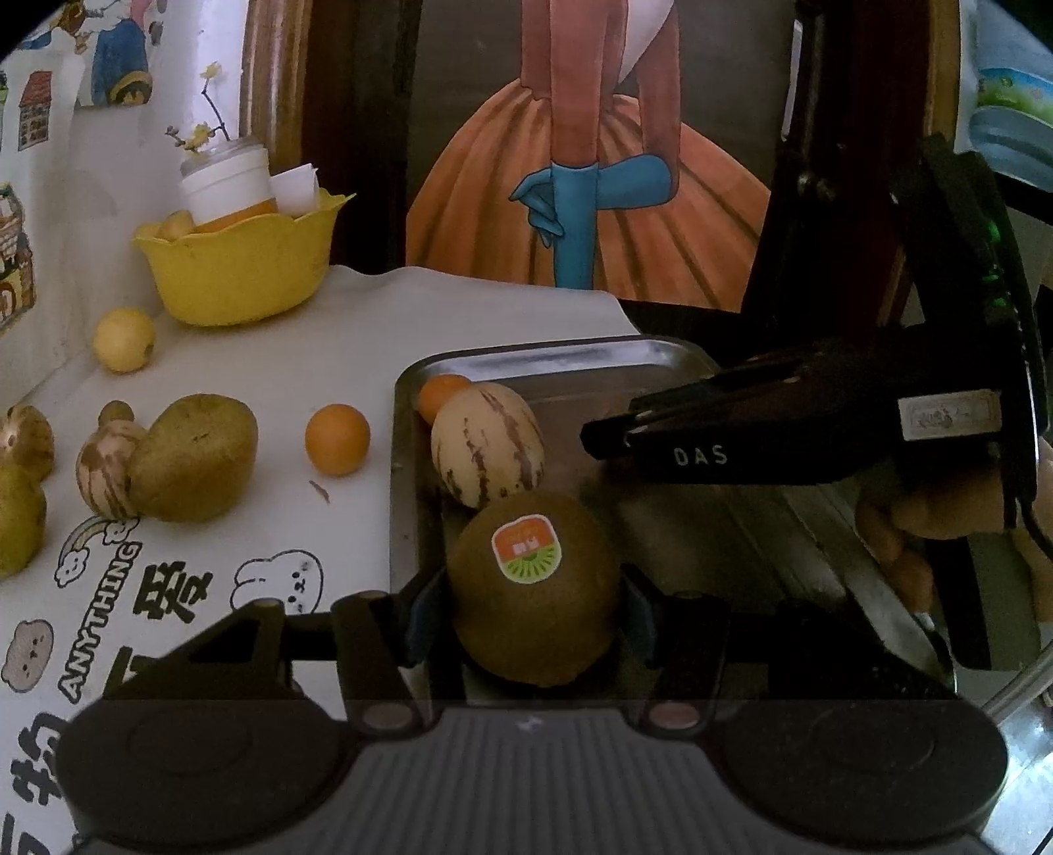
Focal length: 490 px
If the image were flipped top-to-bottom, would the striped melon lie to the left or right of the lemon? Right.
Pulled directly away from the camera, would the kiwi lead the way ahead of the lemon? No.
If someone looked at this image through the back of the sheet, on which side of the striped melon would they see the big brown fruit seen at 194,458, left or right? Right.
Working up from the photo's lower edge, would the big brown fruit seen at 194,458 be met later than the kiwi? Yes.
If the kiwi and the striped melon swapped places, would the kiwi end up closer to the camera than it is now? No.
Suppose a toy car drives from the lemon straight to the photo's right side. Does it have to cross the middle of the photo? Yes.
